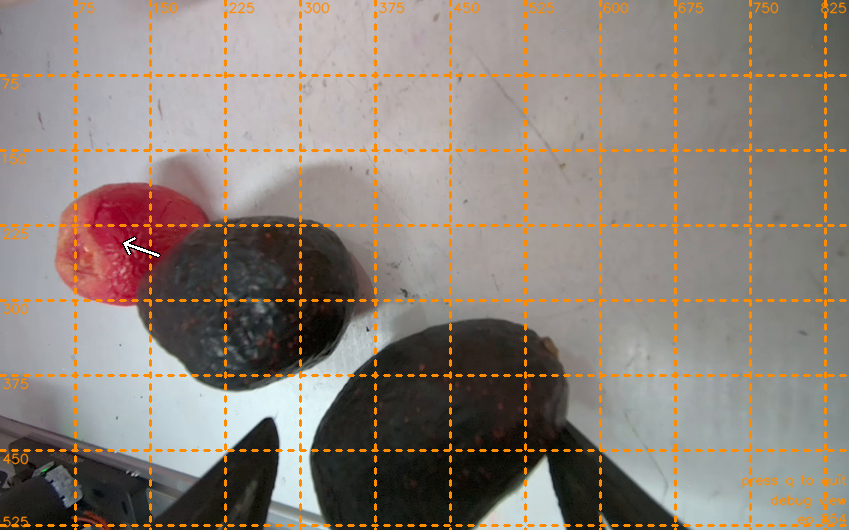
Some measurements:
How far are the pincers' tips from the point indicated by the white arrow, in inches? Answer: about 5.5 inches
